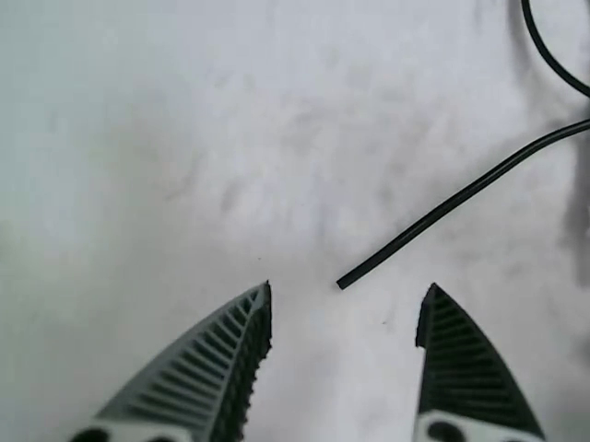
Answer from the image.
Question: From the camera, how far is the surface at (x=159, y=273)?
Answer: It's 0.161 m away.

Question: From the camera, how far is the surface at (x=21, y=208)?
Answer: It's 0.172 m away.

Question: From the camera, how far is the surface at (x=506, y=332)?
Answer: It's 0.141 m away.

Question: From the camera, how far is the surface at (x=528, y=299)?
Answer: It's 0.141 m away.

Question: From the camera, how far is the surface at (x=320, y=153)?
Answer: It's 0.159 m away.

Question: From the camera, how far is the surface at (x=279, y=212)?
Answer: It's 0.158 m away.

